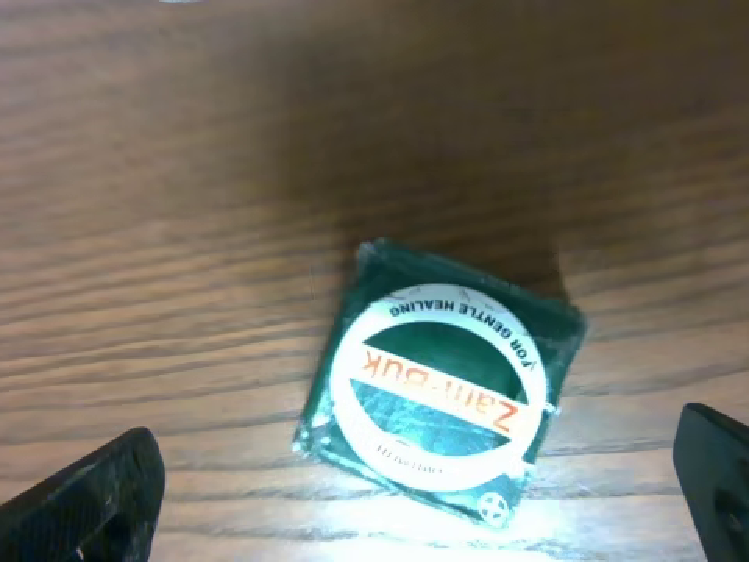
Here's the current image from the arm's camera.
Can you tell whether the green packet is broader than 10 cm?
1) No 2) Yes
1) No
